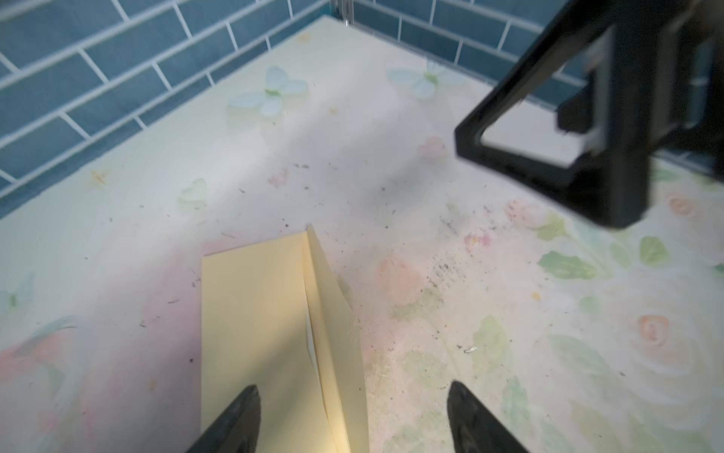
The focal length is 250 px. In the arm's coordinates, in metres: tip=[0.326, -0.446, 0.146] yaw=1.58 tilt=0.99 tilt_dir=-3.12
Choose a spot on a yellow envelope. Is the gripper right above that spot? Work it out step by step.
Yellow envelope: at (280, 335)
Where the gripper would land: (351, 400)
Offset right in the image ≈ -0.066 m
Offset up in the image ≈ 0.049 m
Image right, in the arm's axes = (cos(yaw), sin(yaw)) = (cos(1.58), sin(1.58)) = (-0.009, 1.000)
Image up, in the arm's axes = (-sin(yaw), cos(yaw)) = (-1.000, -0.009)
Move = offset right × image right + offset up × image up = -0.066 × (-0.009, 1.000) + 0.049 × (-1.000, -0.009) = (-0.048, -0.066) m
Goal = tip + move = (0.326, -0.446) + (-0.048, -0.066) = (0.278, -0.512) m
Length of the move = √((-0.048)² + (-0.066)²) = 0.082 m
Lined up (within 0.02 m)? 0.082 ≥ 0.02, so no
